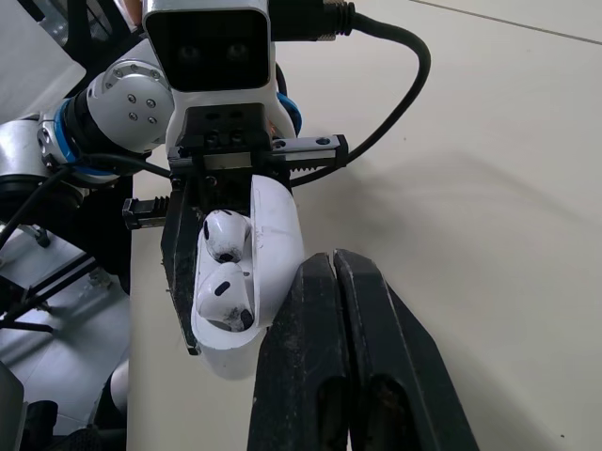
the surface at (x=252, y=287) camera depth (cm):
9
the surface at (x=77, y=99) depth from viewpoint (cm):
25
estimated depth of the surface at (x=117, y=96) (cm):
23
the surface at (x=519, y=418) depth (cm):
14
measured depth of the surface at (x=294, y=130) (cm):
21
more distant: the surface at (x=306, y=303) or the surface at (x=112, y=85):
surface at (x=112, y=85)
